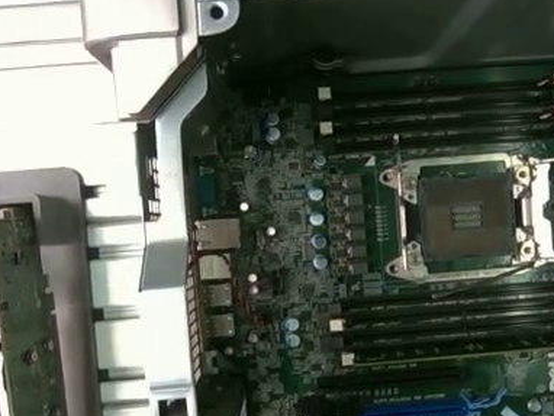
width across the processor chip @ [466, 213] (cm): 5.6
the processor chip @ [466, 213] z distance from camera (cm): 34.8
